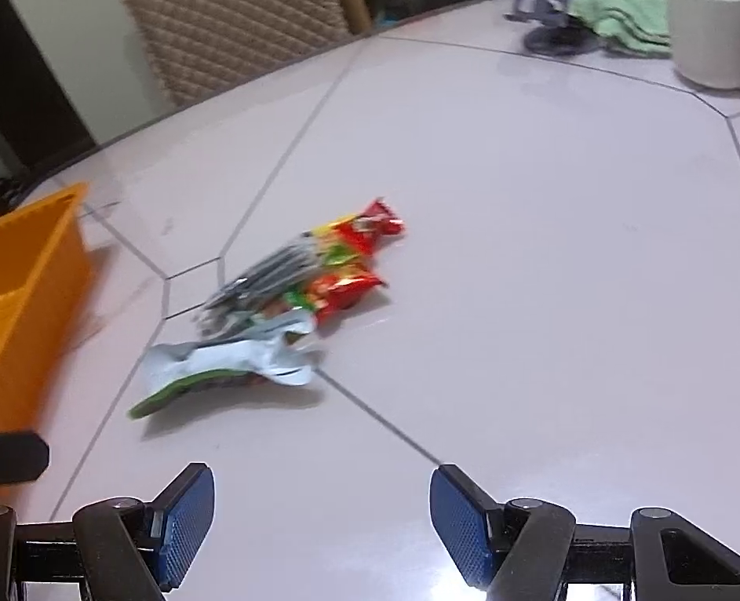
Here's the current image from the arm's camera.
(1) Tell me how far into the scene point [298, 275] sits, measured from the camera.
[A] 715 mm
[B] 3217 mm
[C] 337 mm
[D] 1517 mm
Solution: [C]
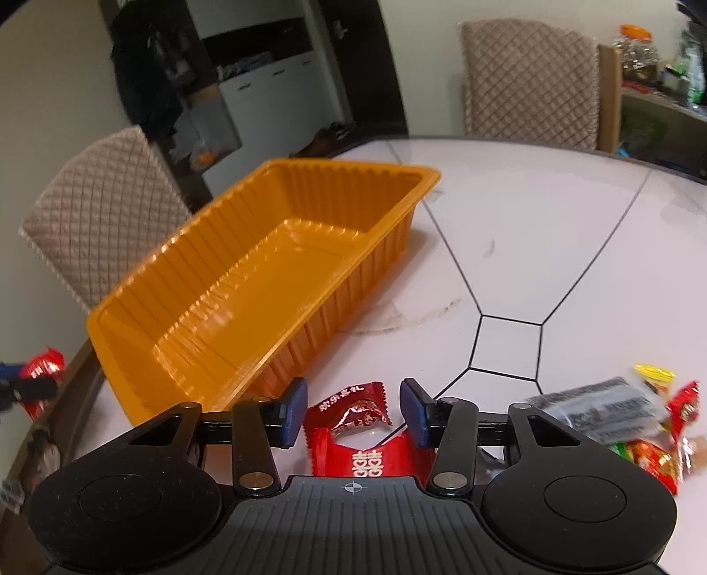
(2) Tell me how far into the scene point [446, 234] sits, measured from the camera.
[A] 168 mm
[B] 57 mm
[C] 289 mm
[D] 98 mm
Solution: [C]
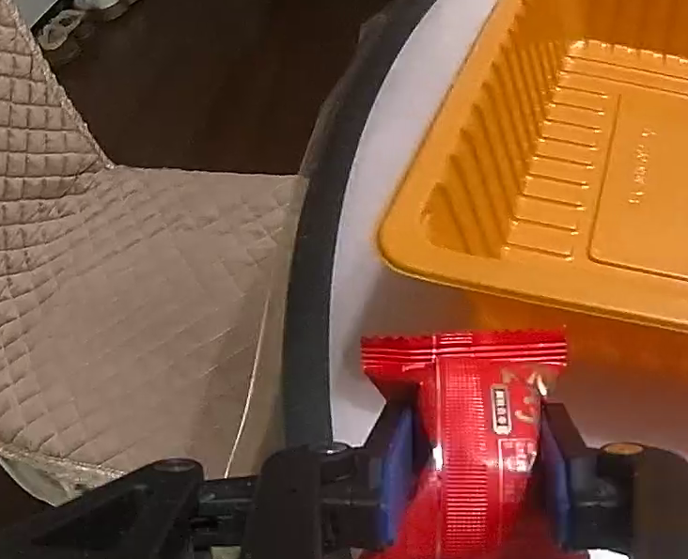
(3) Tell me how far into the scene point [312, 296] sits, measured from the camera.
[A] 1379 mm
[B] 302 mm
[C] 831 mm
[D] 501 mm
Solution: [B]
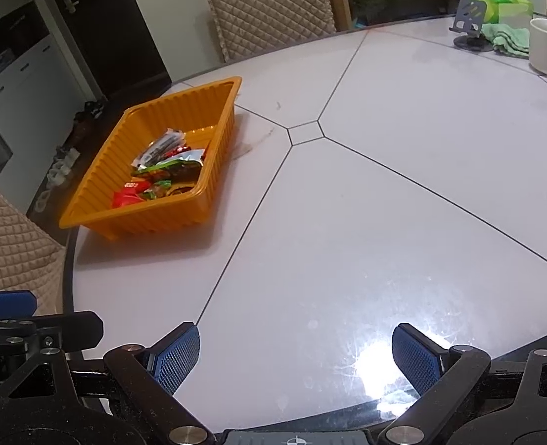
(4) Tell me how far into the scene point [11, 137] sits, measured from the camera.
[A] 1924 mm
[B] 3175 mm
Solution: [A]
